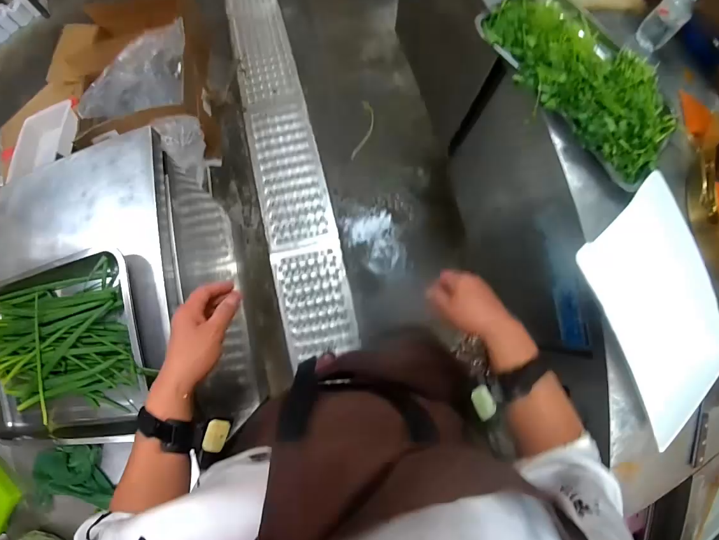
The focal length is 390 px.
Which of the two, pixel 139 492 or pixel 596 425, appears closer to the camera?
pixel 139 492

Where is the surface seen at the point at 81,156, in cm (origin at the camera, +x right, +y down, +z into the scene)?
(-50.2, -21.8, 56.8)

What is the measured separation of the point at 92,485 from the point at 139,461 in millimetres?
320

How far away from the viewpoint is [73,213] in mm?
534

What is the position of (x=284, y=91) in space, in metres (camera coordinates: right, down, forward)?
(-0.284, -0.727, 1.454)

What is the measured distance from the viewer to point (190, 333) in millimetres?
373

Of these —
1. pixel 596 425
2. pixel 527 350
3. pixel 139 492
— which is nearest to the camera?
pixel 139 492

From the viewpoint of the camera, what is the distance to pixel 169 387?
34.2 centimetres

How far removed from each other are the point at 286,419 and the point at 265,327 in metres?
0.95

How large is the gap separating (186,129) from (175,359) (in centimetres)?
84.2

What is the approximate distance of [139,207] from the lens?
1.797 feet

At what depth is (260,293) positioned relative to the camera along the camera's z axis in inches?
51.76

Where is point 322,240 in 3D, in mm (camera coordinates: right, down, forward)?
(-132, -103, 1384)

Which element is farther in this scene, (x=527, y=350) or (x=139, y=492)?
(x=527, y=350)

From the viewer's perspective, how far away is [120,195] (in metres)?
0.55

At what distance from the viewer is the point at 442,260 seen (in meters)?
1.45

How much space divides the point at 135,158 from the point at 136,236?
151 mm

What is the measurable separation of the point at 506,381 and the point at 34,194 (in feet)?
2.73

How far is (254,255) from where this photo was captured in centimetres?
133.9

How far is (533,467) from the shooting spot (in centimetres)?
32.8

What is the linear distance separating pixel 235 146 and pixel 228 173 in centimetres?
11.5

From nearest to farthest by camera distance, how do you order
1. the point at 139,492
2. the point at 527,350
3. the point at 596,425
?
1. the point at 139,492
2. the point at 527,350
3. the point at 596,425
